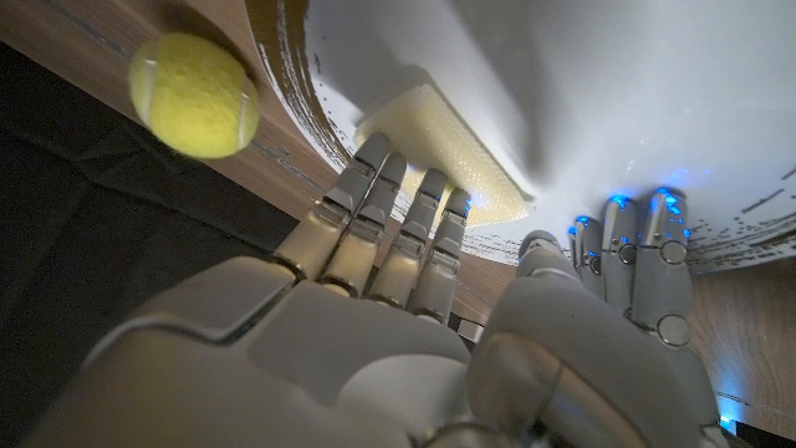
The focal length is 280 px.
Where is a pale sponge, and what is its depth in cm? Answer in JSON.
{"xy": [467, 142], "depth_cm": 12.9}
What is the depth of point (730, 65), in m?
0.08
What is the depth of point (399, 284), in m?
0.10
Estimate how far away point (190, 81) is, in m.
0.14
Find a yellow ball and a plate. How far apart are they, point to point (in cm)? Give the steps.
Yellow ball: at (194, 92), depth ≈ 14.5 cm
Plate: at (597, 86), depth ≈ 9.7 cm
Difference across the image ≈ 17.9 cm
Depth difference = 14.5 - 9.7 = 4.8 cm
Total distance = sqrt(difference across the image^2 + depth difference^2) = sqrt(17.9^2 + 4.8^2) = 18.5 cm
